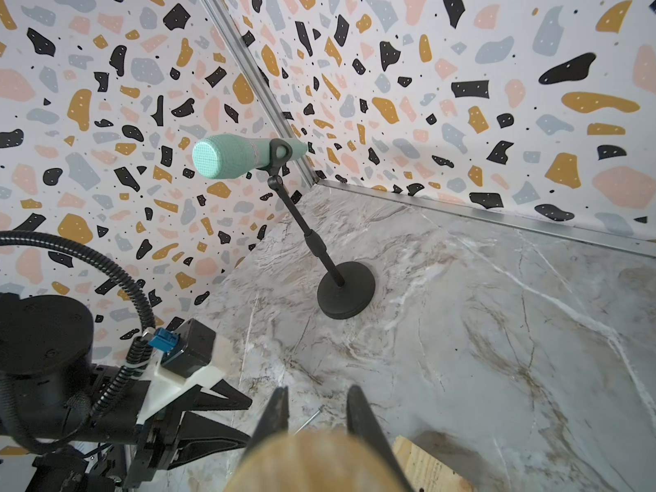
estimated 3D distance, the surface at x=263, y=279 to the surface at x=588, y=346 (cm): 57.4
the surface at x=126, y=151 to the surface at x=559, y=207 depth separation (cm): 17.0
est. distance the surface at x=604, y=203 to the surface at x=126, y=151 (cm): 87.8
